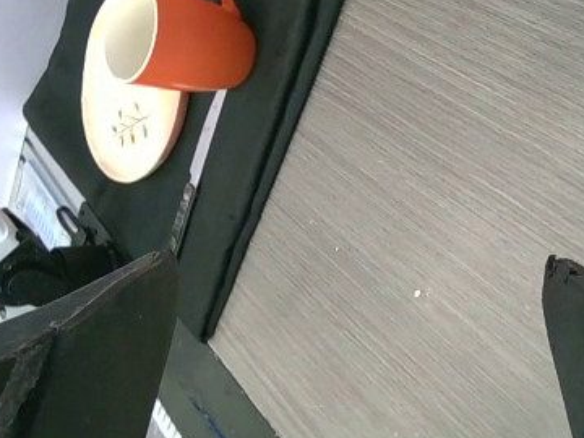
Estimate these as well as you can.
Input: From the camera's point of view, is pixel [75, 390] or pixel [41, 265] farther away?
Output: I think pixel [41, 265].
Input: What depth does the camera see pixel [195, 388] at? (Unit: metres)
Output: I'd estimate 0.627 m.
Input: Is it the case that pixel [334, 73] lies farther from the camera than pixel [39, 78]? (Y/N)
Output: N.
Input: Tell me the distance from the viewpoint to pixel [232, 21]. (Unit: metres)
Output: Roughly 0.521 m from the viewpoint.
